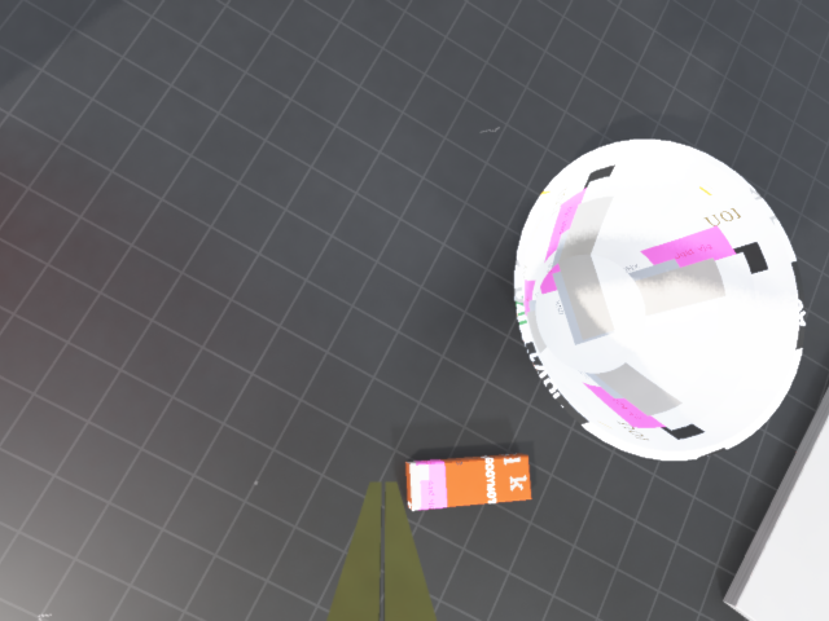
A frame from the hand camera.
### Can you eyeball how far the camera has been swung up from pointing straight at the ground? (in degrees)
16

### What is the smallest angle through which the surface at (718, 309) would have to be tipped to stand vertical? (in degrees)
30

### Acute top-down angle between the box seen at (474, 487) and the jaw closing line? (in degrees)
3

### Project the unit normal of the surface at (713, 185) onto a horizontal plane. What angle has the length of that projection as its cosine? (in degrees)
24

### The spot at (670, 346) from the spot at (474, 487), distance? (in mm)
129

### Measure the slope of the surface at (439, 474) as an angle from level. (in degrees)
0

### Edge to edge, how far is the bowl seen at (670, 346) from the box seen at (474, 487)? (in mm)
40

